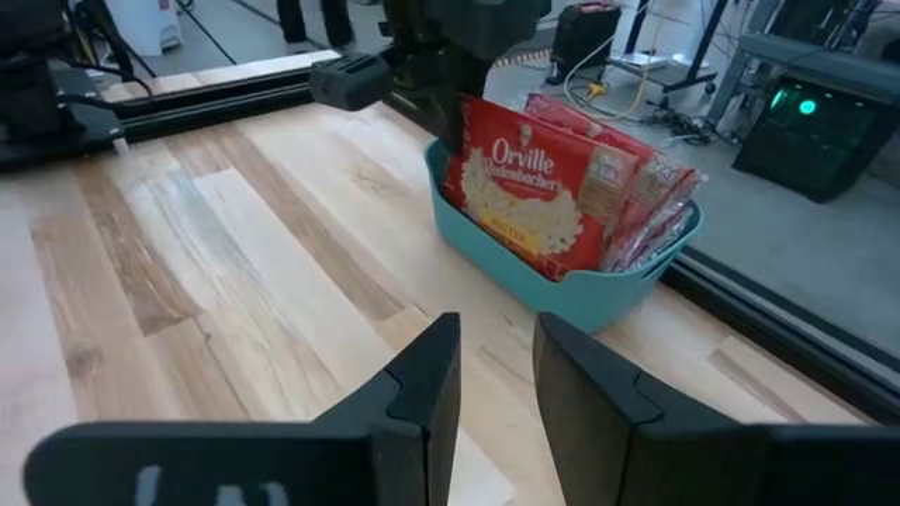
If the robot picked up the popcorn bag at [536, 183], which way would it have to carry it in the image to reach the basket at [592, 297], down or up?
Down.
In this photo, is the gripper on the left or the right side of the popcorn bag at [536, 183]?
Left.
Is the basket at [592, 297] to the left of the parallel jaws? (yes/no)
No.
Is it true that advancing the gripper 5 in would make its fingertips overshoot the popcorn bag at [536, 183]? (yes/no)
No.
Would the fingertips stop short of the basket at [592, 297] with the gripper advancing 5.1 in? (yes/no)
Yes.
